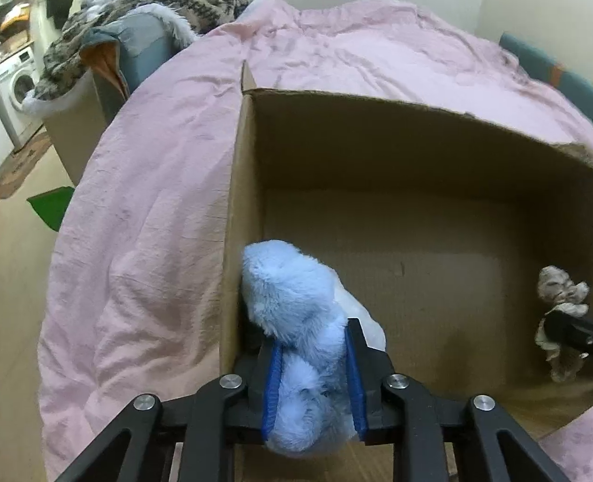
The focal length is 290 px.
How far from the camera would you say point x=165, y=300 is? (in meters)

Roughly 0.222 m.

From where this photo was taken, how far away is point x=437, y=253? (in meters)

Approximately 0.217 m.

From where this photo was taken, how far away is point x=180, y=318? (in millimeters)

The depth is 218 mm.

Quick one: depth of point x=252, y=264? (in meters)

0.115 m from the camera.

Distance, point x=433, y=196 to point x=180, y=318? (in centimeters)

Somewhere around 23.6 cm.

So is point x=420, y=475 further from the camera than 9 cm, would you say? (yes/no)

No.

